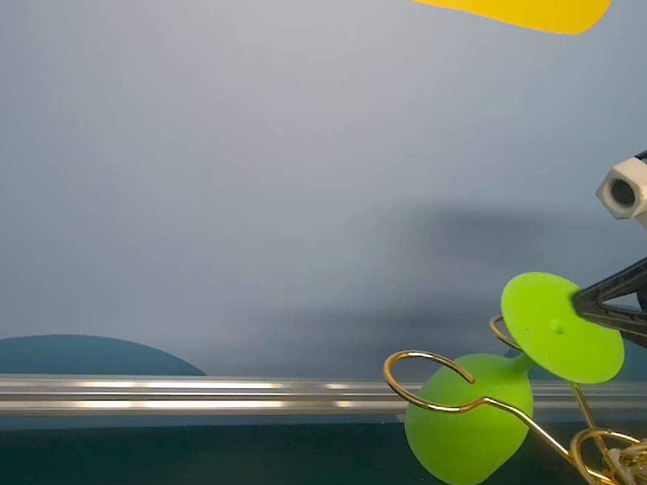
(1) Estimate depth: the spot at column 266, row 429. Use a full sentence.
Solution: The camera sees the spot at column 266, row 429 at a depth of 0.606 m.
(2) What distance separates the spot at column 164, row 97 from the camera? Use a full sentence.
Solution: The spot at column 164, row 97 appears at a camera distance of 0.450 m.
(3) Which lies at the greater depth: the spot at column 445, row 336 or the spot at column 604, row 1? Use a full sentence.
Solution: Measured from the camera, the farther of the spot at column 445, row 336 and the spot at column 604, row 1 is the spot at column 445, row 336.
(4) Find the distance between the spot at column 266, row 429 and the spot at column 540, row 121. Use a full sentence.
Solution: The spot at column 266, row 429 and the spot at column 540, row 121 are 0.456 m apart.
